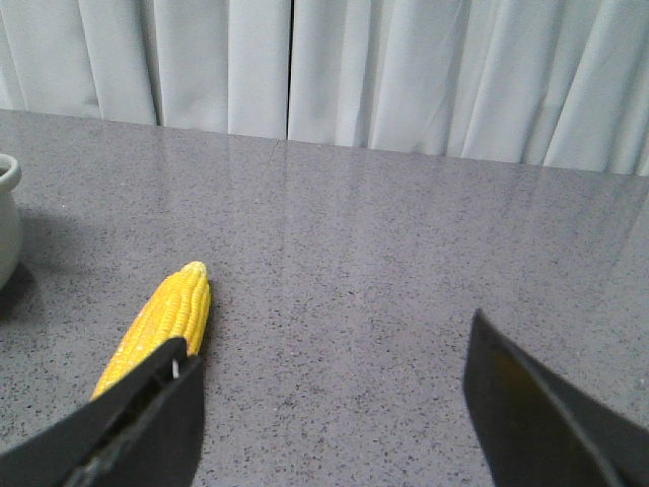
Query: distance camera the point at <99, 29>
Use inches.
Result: Around 27.0 inches.
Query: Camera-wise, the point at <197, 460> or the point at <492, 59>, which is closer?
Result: The point at <197, 460>.
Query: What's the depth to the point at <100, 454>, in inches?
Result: Around 2.8 inches.
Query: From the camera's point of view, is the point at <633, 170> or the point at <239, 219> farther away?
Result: The point at <633, 170>.
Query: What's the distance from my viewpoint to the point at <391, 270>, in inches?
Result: Around 19.2 inches.
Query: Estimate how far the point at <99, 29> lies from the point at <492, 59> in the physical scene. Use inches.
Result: Around 21.0 inches.
